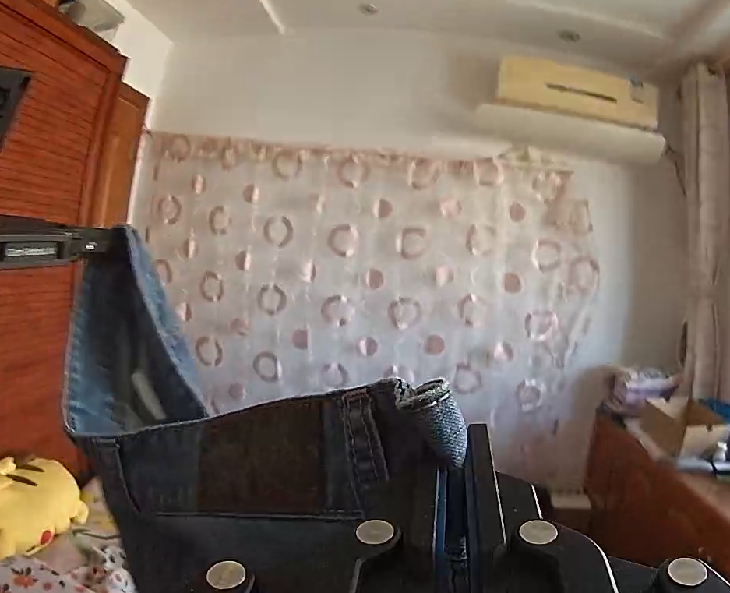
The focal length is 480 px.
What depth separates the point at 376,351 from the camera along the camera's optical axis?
2.034m

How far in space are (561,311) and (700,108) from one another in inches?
47.07

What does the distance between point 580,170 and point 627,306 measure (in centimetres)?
68.2

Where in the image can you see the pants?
(239, 471)

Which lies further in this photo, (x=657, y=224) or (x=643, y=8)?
(x=657, y=224)

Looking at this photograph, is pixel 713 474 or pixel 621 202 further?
pixel 621 202

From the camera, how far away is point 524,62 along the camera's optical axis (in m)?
1.925

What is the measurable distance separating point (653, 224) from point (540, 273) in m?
0.651

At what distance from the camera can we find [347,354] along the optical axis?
80.03 inches

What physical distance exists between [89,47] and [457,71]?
1797 millimetres

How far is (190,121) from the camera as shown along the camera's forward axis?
2.364 meters

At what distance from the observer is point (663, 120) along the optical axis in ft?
6.613

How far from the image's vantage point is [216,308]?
2.038m

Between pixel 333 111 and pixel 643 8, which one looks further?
pixel 333 111

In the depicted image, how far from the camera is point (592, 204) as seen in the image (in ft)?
6.667

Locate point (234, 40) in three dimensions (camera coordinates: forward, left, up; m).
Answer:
(2.350, 0.775, 1.397)

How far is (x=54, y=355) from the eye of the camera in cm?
107.7

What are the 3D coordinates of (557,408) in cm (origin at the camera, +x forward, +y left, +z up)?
(203.4, -86.2, -51.1)

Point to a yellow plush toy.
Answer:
(17,502)
